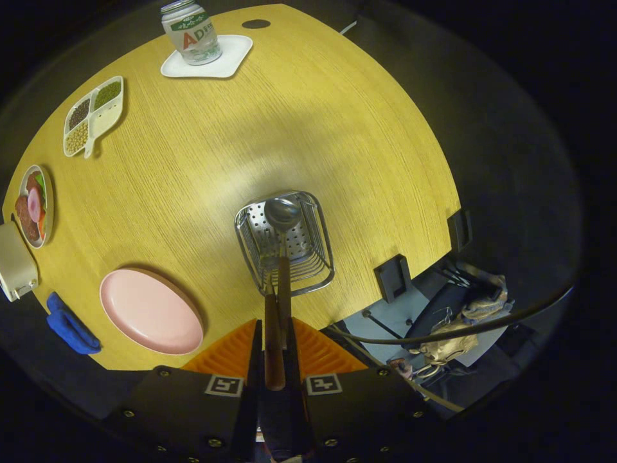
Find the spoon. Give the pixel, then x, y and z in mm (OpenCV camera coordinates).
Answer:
[282, 215], at (-31, -22, 256)

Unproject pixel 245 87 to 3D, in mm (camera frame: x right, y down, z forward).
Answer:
(-80, -244, 228)

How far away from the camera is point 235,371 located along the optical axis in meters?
0.07

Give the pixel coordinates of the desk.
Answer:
(245,148)

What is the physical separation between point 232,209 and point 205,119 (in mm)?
156

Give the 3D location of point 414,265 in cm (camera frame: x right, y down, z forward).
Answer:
(20.0, 6.8, 35.3)

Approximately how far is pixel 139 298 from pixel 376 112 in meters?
0.52

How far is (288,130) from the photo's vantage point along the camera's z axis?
258 millimetres

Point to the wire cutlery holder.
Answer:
(285, 241)

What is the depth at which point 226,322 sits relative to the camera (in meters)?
0.29

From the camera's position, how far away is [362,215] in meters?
0.31

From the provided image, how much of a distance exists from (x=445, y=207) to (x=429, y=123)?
0.19 meters

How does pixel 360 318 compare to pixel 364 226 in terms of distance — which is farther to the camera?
pixel 360 318

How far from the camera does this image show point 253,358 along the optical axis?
8.5 cm

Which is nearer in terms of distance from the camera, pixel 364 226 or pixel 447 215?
pixel 364 226

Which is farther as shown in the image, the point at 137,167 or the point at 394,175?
the point at 394,175

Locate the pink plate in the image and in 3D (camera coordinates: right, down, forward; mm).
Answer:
(151, 310), at (-258, 153, 257)

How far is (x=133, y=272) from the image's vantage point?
229 mm

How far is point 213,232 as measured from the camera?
0.27 metres

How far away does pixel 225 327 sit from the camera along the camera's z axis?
0.968 feet

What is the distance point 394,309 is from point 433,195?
1.16 metres
